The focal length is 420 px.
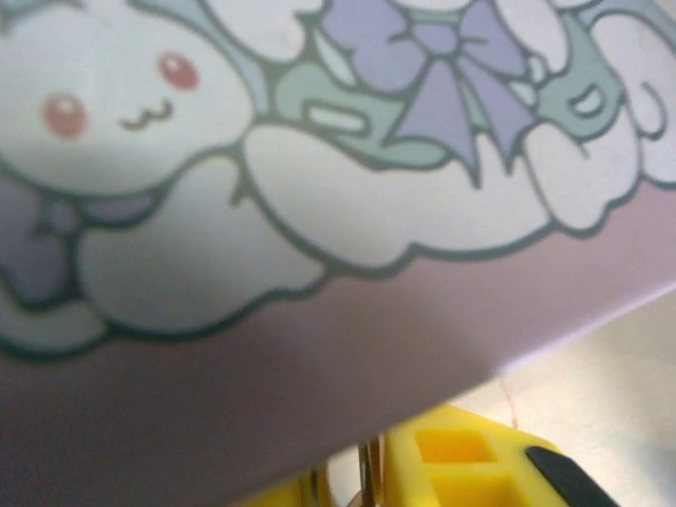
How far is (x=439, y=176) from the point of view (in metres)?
0.03

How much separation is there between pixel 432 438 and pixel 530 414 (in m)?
0.08

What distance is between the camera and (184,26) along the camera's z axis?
0.02 metres

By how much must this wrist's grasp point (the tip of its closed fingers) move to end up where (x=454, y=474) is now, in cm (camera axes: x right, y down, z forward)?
(1.5, -0.3, -3.5)

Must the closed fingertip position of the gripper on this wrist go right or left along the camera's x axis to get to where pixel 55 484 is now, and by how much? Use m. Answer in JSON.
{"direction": "left", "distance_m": 0.019}

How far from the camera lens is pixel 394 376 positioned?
2.8cm

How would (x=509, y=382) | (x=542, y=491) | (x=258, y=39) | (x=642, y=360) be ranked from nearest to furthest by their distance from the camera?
(x=258, y=39)
(x=542, y=491)
(x=509, y=382)
(x=642, y=360)

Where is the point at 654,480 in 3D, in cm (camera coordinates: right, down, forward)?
(11.9, 8.6, 15.5)

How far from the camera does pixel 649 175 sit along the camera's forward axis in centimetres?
4.5

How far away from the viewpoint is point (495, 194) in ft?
0.11

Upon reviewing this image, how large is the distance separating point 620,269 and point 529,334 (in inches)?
0.57

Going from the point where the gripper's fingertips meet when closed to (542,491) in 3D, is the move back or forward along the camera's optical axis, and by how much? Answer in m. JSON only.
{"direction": "back", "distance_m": 0.040}

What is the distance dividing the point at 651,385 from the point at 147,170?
0.20 meters

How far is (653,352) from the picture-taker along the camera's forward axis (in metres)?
0.17

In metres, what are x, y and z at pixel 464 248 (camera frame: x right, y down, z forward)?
(0.009, 0.000, 0.031)

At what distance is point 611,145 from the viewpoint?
0.04 metres

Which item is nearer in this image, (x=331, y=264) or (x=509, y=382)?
(x=331, y=264)

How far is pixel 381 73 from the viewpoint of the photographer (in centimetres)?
3.0

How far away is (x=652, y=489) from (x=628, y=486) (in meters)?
0.01

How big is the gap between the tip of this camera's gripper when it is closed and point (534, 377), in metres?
0.08

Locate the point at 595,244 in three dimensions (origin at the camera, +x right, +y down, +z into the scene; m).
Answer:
(0.024, -0.001, 0.039)

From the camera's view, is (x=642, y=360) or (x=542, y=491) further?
(x=642, y=360)

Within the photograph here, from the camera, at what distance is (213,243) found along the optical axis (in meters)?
0.02

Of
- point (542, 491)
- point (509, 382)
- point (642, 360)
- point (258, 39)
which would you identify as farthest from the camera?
point (642, 360)

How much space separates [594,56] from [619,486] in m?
0.16

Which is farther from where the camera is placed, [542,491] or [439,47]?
[542,491]
